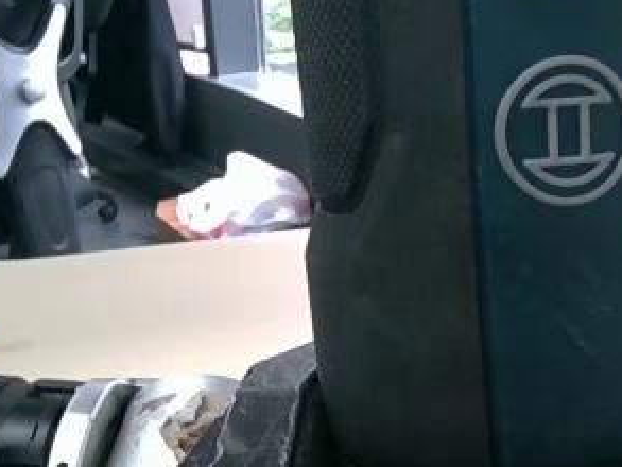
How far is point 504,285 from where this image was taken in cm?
6.4

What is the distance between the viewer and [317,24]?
2.70 inches

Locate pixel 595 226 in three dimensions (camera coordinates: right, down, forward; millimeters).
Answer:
(23, -1, 63)

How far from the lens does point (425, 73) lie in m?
0.063

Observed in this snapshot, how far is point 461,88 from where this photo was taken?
0.063 m

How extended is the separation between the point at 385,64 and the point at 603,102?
17 mm

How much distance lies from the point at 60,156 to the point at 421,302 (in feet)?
5.468

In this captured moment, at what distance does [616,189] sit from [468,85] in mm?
14

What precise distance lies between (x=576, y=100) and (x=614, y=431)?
2.8 cm

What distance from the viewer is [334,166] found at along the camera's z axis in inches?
2.74

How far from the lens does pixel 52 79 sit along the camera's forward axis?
1.606m

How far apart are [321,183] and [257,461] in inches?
0.95

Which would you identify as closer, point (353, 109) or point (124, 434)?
point (353, 109)

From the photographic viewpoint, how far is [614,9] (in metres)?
0.061

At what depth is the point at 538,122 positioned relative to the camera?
0.062m

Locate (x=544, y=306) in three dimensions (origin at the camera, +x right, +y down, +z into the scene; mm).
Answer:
(19, 6, 64)

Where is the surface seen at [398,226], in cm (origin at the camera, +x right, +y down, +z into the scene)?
(0.7, -0.1, 6.6)

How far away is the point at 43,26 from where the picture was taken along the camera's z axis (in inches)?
62.05
